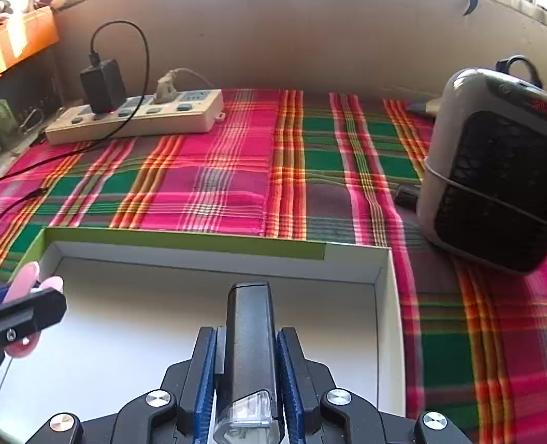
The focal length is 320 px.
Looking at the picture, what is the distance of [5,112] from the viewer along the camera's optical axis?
36.4 centimetres

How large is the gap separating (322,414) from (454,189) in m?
0.16

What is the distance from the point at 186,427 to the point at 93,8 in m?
0.61

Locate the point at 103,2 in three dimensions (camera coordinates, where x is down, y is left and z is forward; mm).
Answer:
(-384, 270, 387)

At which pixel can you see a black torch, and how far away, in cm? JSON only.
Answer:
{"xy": [250, 365], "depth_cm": 9.3}

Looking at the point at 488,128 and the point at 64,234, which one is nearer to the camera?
the point at 488,128

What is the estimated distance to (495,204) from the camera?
0.17 meters

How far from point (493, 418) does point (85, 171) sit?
1.401 feet

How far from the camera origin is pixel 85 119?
1.188ft

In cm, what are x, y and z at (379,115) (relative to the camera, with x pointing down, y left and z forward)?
(-13.9, -13.8, 38.1)

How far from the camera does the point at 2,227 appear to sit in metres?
0.25

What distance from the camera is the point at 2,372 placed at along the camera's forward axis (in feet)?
0.46

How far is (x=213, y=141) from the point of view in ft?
1.09

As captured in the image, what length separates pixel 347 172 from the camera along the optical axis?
0.29 meters

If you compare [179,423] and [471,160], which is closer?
[179,423]

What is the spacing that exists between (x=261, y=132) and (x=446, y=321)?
263mm

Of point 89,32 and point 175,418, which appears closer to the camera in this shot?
point 175,418

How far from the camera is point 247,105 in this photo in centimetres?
40.1
